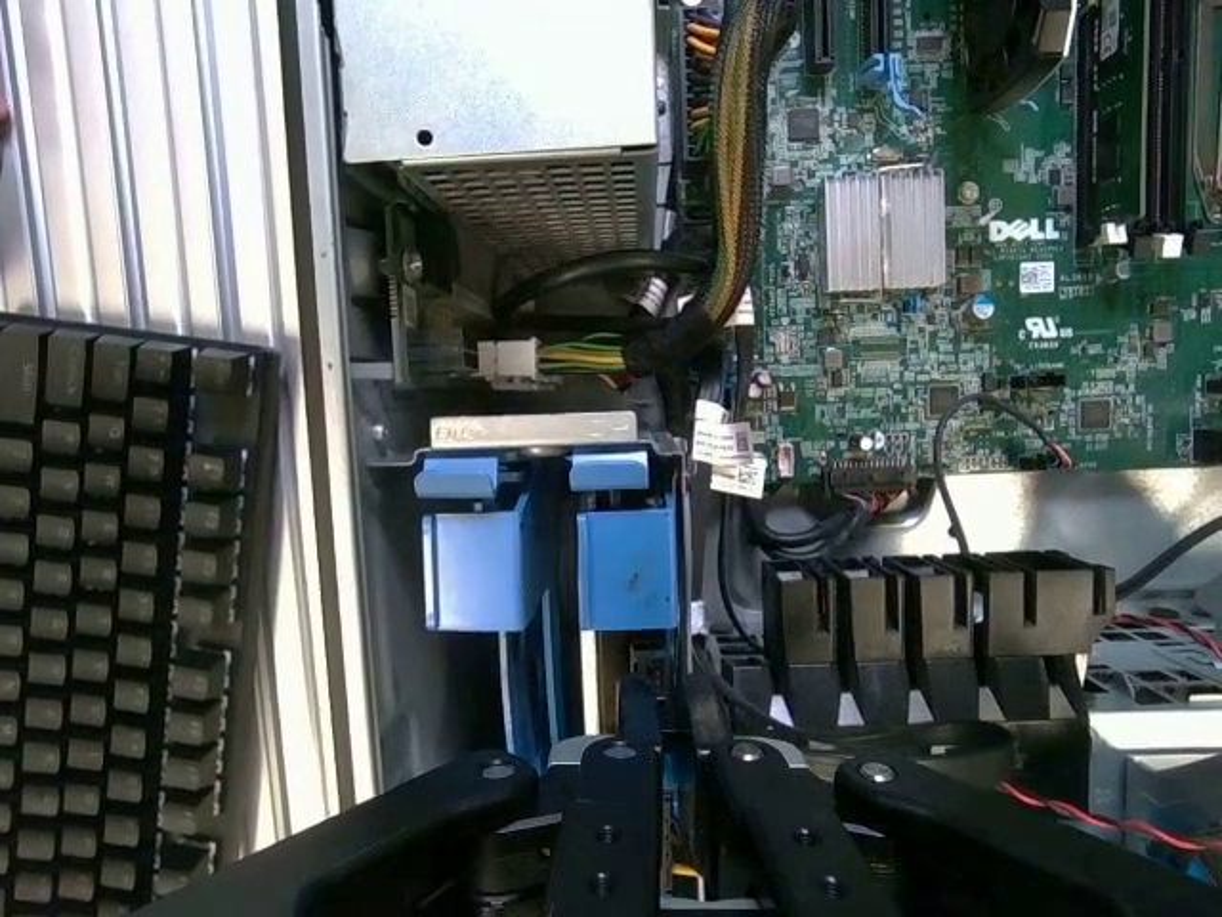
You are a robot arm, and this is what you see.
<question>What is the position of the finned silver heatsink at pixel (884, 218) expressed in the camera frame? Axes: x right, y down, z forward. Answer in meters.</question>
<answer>(0.103, -0.093, 0.280)</answer>
